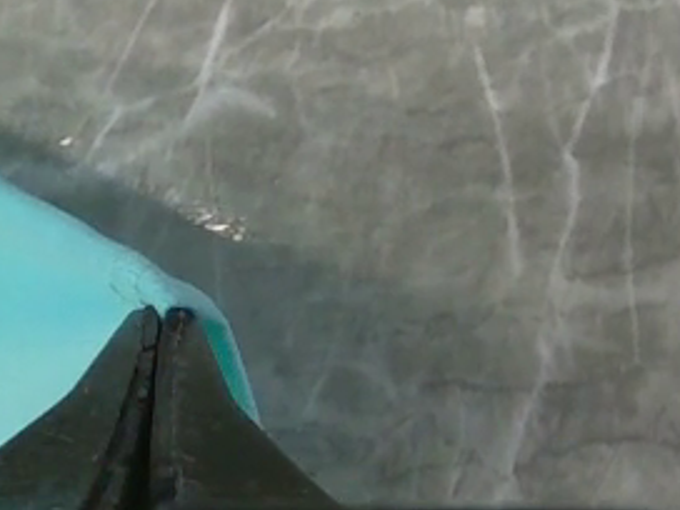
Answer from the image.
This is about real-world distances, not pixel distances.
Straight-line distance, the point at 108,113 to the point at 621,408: 147 mm.
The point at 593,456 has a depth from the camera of 236 mm.
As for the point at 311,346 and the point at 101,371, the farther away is the point at 311,346.
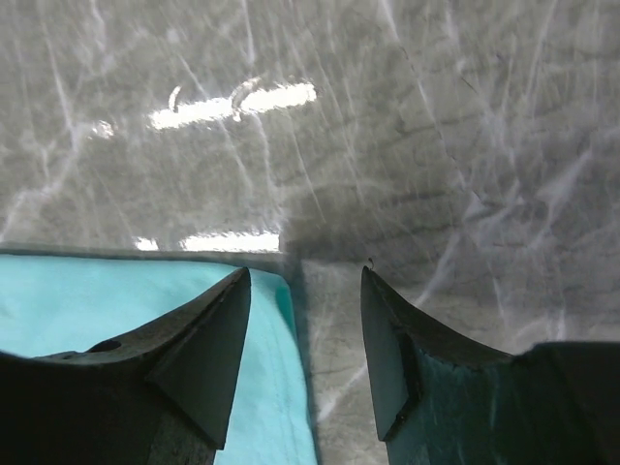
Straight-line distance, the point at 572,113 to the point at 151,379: 129 mm.
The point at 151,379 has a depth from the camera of 63 mm.
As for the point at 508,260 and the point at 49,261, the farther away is the point at 49,261.
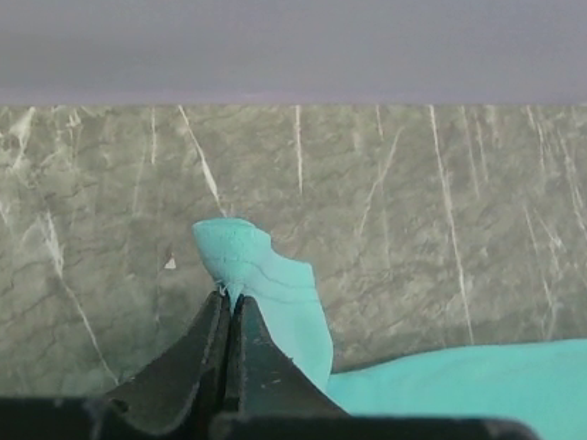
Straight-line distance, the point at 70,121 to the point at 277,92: 138 mm.
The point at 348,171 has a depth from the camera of 397 mm.
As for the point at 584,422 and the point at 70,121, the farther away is the point at 584,422.
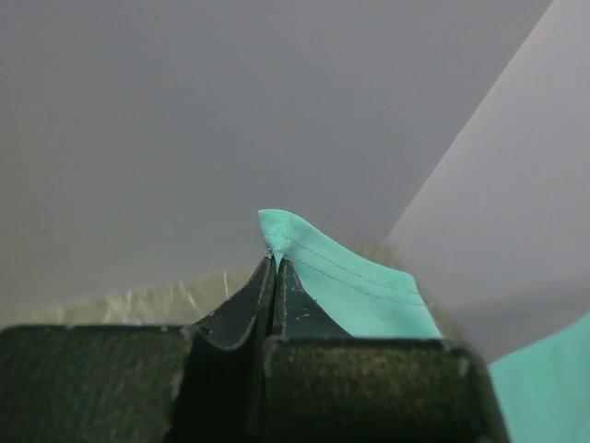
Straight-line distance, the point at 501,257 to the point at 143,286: 735 mm.
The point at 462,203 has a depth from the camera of 840 mm.
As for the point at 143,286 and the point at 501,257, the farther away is the point at 501,257.
